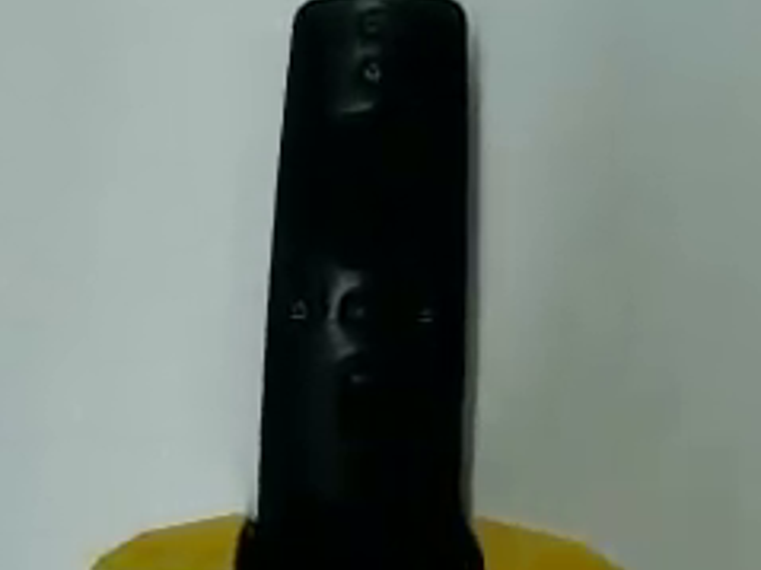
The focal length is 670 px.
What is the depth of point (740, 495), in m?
0.122
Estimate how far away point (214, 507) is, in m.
0.130
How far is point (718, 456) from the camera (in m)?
0.125
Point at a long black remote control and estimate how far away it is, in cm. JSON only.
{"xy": [355, 546], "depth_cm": 10.3}
